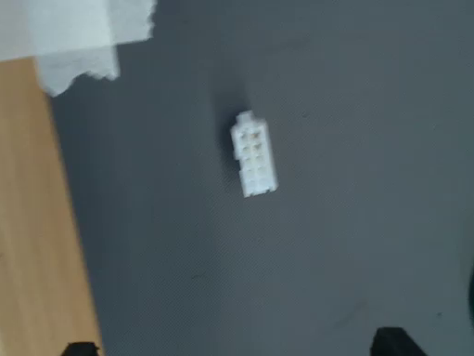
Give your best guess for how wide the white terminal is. 14 mm
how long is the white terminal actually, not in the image 33 mm
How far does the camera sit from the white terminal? 207 mm
